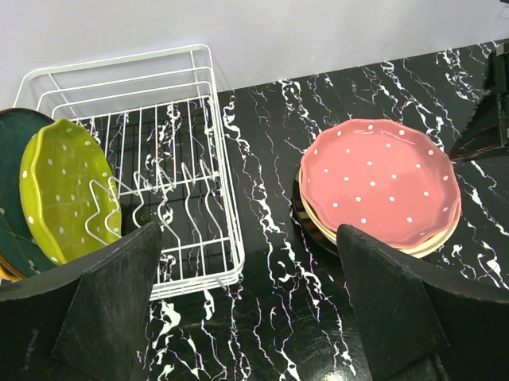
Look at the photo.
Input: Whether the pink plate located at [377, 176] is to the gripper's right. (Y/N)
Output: Y
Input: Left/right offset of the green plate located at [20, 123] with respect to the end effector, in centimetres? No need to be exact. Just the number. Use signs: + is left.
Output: 26
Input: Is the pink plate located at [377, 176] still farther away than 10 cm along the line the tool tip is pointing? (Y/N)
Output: Y
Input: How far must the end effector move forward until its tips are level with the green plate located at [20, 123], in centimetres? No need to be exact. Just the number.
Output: 20
